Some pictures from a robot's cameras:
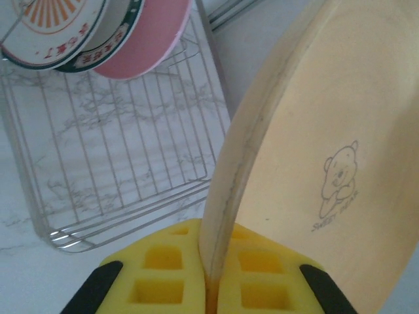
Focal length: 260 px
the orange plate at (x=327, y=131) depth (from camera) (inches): 5
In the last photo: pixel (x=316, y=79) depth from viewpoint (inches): 4
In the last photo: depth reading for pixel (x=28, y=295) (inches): 10
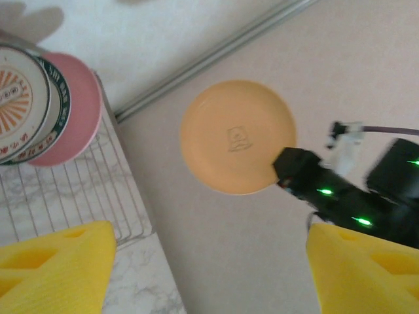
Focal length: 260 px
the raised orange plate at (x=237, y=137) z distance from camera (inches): 18
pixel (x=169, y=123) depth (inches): 31
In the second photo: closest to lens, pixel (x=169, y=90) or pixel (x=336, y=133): pixel (x=336, y=133)
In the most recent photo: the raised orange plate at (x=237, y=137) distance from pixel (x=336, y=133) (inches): 6
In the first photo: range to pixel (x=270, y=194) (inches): 4
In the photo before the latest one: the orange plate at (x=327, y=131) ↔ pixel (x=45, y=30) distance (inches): 11
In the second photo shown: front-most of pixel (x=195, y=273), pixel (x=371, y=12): pixel (x=371, y=12)
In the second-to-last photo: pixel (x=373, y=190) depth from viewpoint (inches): 6
